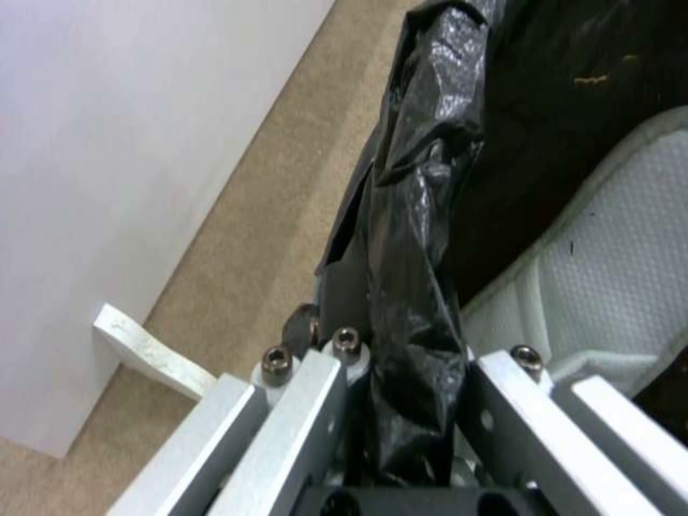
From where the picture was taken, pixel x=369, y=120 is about 73.5 centimetres away.
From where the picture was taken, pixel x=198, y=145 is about 50.2 centimetres away.
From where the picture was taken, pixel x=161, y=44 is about 38.7 centimetres away.
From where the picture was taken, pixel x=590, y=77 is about 16.4 centimetres away.
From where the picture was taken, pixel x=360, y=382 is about 9.2 centimetres away.
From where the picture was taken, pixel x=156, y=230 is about 46.2 centimetres away.
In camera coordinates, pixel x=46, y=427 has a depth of 37.5 centimetres.
